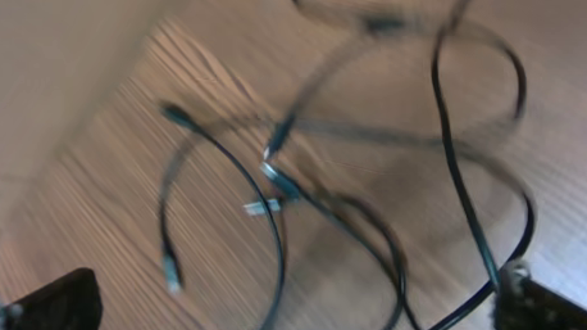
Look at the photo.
Which is closer: point (277,141), point (131,32)?
(A) point (277,141)
(B) point (131,32)
(A)
How far apart, point to point, are point (42,240) and point (108,147)?
(A) 4.6 inches
(B) 2.4 inches
(C) 8.6 inches
(D) 16.1 inches
(A)
Find how much deeper point (42,240) is than point (160,313) in this image.
(A) 9.0 inches
(B) 4.5 inches
(C) 18.1 inches
(D) 2.2 inches
(D)
